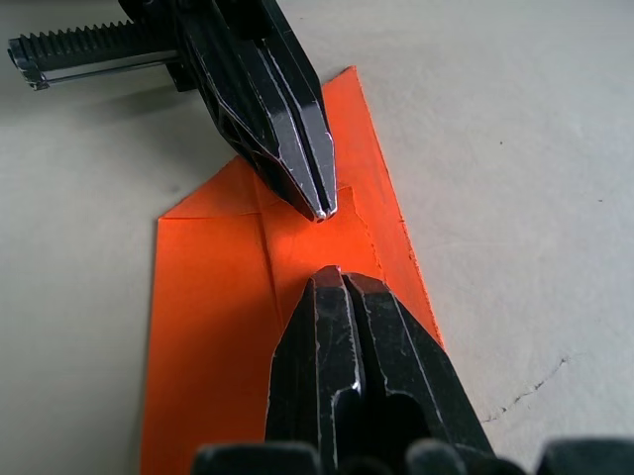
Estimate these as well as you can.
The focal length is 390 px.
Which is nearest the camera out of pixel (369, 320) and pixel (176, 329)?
Looks like pixel (369, 320).
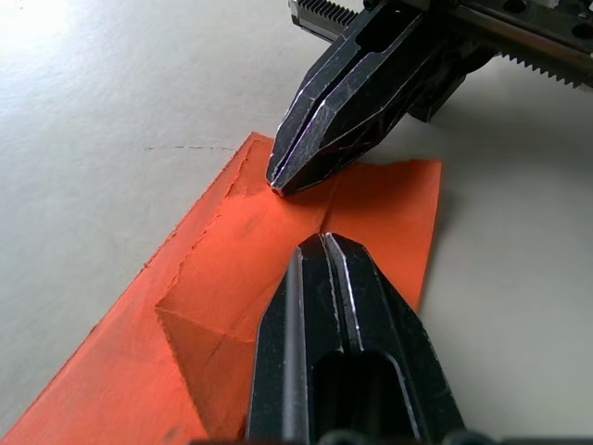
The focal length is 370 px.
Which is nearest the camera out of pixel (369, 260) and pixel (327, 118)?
Looks like pixel (369, 260).
